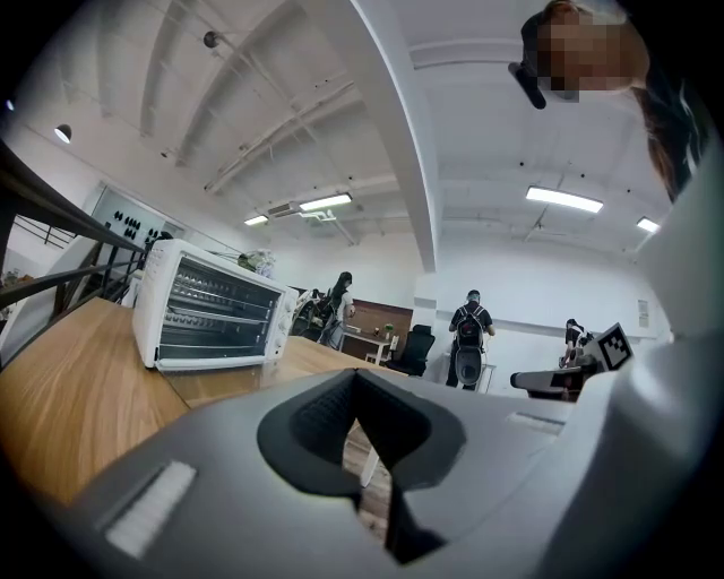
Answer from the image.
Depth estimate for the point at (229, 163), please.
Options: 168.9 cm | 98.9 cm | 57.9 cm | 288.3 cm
288.3 cm
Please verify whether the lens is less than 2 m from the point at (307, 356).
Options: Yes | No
Yes
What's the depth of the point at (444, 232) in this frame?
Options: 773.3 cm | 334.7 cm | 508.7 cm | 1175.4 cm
334.7 cm
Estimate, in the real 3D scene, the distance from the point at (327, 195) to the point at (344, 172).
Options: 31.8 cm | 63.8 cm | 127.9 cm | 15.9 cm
63.8 cm
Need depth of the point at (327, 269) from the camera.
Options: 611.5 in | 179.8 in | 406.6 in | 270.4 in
179.8 in
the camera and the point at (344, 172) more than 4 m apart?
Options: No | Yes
No
